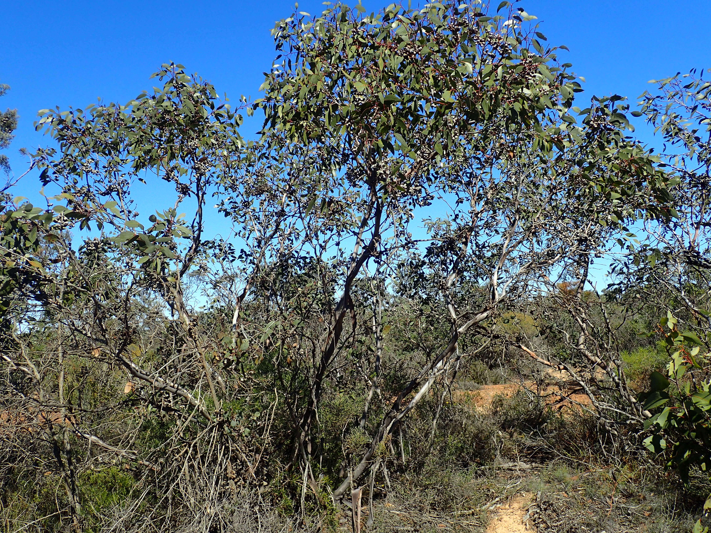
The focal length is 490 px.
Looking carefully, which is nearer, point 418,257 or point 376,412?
point 418,257

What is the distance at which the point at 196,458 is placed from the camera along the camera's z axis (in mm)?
3438

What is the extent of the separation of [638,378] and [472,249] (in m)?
5.44

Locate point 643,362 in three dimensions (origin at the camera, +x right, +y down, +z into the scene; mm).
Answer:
(5032, 1675, 8586)

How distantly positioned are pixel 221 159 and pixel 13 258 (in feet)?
7.38

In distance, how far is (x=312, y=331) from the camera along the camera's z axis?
438 cm

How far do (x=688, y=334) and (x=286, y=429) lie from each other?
3.25 m

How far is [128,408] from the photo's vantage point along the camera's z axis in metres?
4.15

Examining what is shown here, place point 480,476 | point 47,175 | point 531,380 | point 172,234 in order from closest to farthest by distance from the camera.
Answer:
point 172,234
point 47,175
point 480,476
point 531,380

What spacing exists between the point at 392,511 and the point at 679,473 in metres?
2.40

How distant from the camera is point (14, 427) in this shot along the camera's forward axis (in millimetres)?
3373

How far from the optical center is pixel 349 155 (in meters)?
3.97

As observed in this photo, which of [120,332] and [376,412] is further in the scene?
[376,412]

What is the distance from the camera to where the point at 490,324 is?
17.0 feet

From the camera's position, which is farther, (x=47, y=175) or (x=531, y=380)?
(x=531, y=380)

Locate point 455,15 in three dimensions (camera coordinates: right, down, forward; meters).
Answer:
(0.69, -1.73, 3.38)

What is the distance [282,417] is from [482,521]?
2.08 m

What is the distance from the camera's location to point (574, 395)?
28.0 ft

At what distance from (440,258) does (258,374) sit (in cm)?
204

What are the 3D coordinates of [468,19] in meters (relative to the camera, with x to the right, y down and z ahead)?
(0.77, -1.69, 3.36)

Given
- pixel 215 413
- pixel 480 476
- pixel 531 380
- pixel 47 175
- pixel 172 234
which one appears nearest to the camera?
pixel 172 234

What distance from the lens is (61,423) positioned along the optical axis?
4.21 metres

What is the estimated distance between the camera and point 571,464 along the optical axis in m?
5.71
